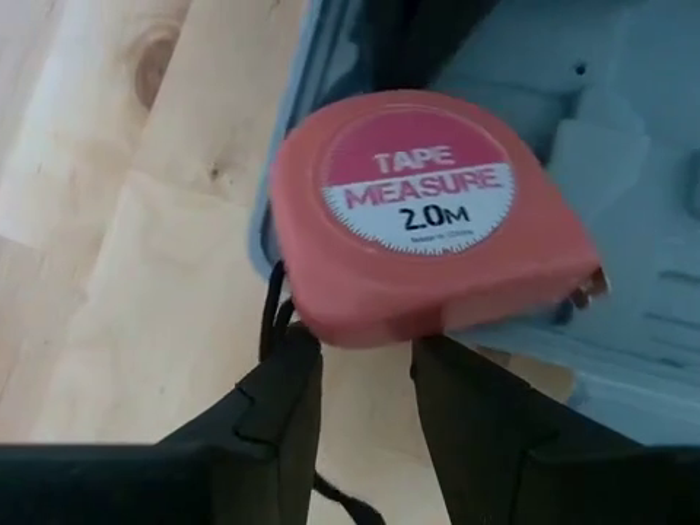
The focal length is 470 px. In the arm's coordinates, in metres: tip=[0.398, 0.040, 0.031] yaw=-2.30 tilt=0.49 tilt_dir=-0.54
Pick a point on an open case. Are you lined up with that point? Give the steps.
Open case: pixel (678, 219)
Where the gripper would land: (375, 348)
Gap right in the picture: about 0.078 m
Gap up in the picture: about 0.032 m
Picture right, in the arm's axes = (cos(yaw), sin(yaw)) = (cos(-2.30), sin(-2.30)) = (-0.666, -0.746)
Picture up, in the arm's axes = (-sin(yaw), cos(yaw)) = (0.746, -0.666)
Move = gap right * picture right + gap up * picture up = 0.078 * (-0.666, -0.746) + 0.032 * (0.746, -0.666) = (-0.028, -0.080) m
Target = tip + move = (0.398, 0.040) + (-0.028, -0.080) = (0.370, -0.040) m
Length of the move = sqrt((-0.028)^2 + (-0.080)^2) = 0.085 m
Lined up (within 0.02 m)? 0.085 >= 0.02, so no
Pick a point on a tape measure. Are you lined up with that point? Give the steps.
Tape measure: pixel (430, 219)
Where the gripper would land: (375, 348)
Gap right in the picture: about 0.011 m
Gap up in the picture: about 0.024 m
Picture right, in the arm's axes = (cos(yaw), sin(yaw)) = (cos(-2.30), sin(-2.30)) = (-0.666, -0.746)
Picture up, in the arm's axes = (-sin(yaw), cos(yaw)) = (0.746, -0.666)
Move = gap right * picture right + gap up * picture up = 0.011 * (-0.666, -0.746) + 0.024 * (0.746, -0.666) = (0.011, -0.024) m
Target = tip + move = (0.398, 0.040) + (0.011, -0.024) = (0.409, 0.016) m
Length of the move = sqrt(0.011^2 + (-0.024)^2) = 0.026 m
Lined up (within 0.02 m)? 0.026 >= 0.02, so no
